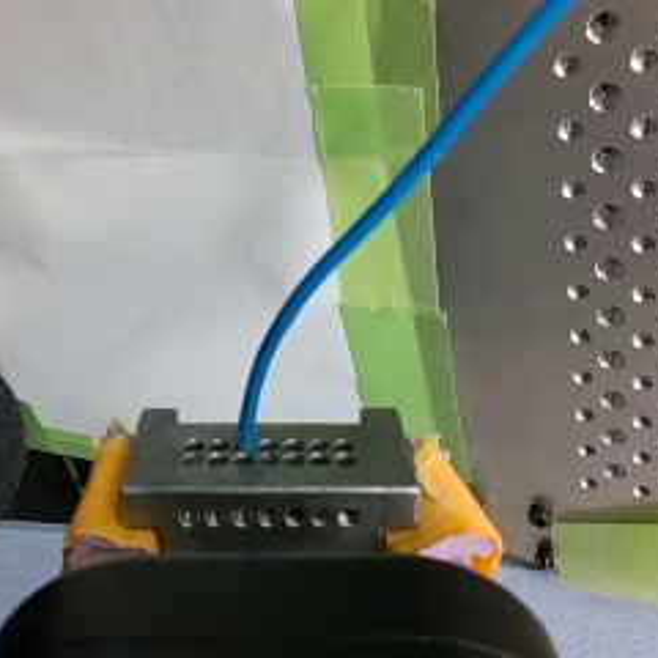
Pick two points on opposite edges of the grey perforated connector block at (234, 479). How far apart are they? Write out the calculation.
True span: about 4.6 cm
Opposite edges: (124, 479), (415, 479)
Span in pixels = 415 - 124 = 291 px
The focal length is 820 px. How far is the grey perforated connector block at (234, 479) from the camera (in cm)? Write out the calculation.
Distance = focal length * true span / span in pixels = 820 * 4.6 / 291 = 13.0 cm
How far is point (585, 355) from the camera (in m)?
0.30
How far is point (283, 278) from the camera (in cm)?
33.9
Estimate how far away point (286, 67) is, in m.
0.27
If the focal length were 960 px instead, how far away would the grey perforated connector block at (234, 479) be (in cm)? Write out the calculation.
Distance = focal length * true span / span in pixels = 960 * 4.6 / 291 = 15.2 cm
